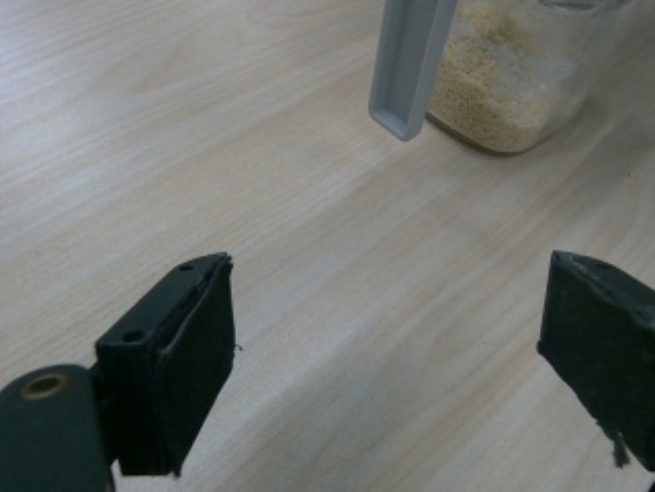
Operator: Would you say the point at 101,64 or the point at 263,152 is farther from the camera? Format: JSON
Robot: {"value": "point at 101,64"}
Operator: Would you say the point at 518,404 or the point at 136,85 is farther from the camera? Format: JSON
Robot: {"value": "point at 136,85"}
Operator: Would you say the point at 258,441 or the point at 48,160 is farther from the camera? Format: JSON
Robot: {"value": "point at 48,160"}
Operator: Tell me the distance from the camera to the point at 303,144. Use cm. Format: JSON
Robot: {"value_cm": 19.5}
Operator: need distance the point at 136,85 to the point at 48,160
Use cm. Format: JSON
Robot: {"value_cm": 5.5}
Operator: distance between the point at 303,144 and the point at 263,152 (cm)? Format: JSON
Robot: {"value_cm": 1.8}
